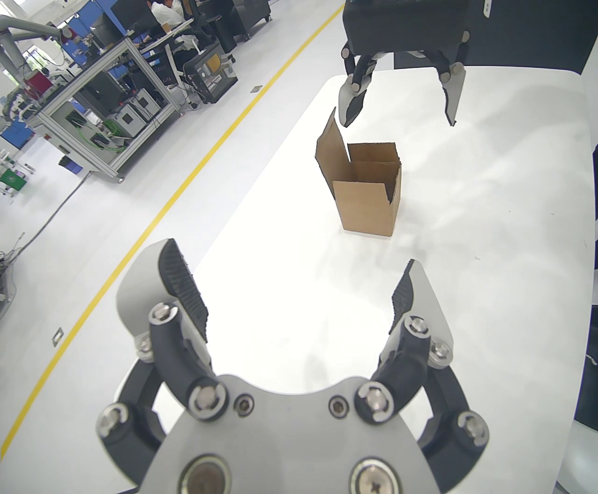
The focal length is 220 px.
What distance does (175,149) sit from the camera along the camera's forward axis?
7.569 ft

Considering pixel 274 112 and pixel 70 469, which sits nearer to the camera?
pixel 70 469

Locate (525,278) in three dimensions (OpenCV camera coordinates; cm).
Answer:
(30.3, 3.7, 26.9)

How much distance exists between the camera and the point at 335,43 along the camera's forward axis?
7.293ft

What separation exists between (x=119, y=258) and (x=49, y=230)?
1881 millimetres

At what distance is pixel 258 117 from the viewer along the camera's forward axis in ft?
6.61

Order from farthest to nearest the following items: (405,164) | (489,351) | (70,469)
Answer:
1. (70,469)
2. (405,164)
3. (489,351)

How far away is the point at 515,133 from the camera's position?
36.6cm

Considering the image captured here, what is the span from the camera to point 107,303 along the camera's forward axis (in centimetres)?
155.8

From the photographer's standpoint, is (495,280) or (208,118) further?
(208,118)

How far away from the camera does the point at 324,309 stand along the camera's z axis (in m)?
0.35

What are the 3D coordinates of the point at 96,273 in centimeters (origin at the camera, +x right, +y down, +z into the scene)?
(-161.3, 20.3, 177.4)

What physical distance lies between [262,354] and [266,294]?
9.7 cm

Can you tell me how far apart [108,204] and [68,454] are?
213.1 cm

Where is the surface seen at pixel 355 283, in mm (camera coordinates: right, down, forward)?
(100, 54, 350)

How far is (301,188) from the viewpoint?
1.605 ft

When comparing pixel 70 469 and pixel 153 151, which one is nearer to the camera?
pixel 70 469

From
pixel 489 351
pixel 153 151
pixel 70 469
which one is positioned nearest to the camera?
pixel 489 351

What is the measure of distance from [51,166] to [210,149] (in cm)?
448.7

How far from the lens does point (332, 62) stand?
2.05 meters

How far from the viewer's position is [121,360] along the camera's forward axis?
129.0 centimetres

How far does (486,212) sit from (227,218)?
1408 millimetres

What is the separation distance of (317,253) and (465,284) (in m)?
0.22
